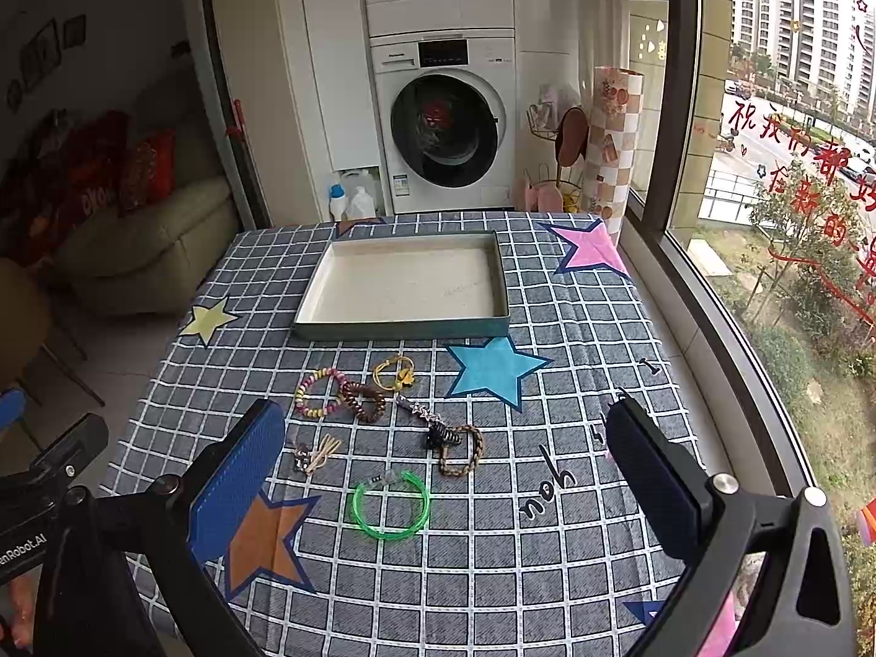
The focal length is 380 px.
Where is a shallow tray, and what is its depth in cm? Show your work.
Location: (414, 286)
Opposite edges: (305, 290), (505, 283)
Apparent size = sqrt((505 - 305)^2 + (290 - 283)^2) = 200 px
True size ≈ 30.4 cm
Distance from the camera = focal length * true size / apparent size = 380 * 30.4 / 200 = 57.8 cm
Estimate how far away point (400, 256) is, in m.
0.645
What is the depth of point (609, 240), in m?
0.650
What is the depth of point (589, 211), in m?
1.287
